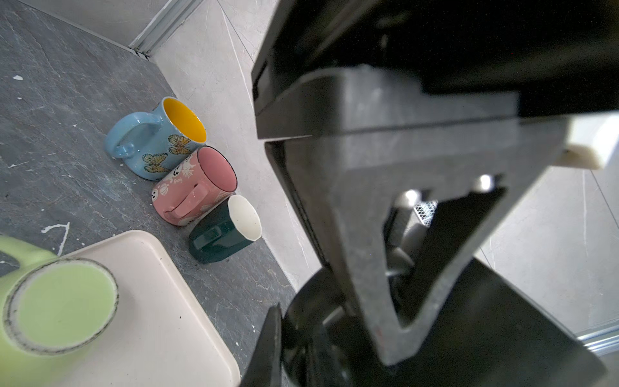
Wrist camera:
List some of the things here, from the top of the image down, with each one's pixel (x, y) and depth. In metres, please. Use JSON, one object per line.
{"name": "blue mug", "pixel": [152, 144], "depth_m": 0.333}
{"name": "pink mug", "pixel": [205, 178], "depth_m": 0.325}
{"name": "dark green mug", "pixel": [234, 224], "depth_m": 0.335}
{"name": "white tray", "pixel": [159, 334], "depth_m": 0.275}

